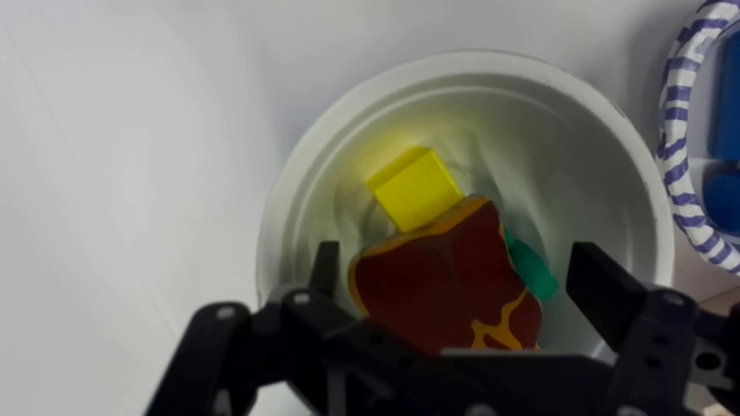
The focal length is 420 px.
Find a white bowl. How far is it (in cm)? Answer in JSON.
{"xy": [469, 63], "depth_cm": 13.8}
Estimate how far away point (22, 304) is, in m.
0.202
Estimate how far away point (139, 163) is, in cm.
19.8
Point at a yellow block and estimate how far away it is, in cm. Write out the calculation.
Pixel: (415, 188)
Opposite edges: (384, 210), (445, 167)
Apparent span = sqrt((445 - 384)^2 + (210 - 167)^2) = 75 px
Real span ≈ 3.2 cm
Depth = focal length * real span / apparent span = 420 * 3.2 / 75 = 17.9 cm
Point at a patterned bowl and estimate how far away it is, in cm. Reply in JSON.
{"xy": [677, 126], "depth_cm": 18.0}
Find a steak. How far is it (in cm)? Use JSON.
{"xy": [445, 283], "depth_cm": 16.9}
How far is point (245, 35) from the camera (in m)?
0.195
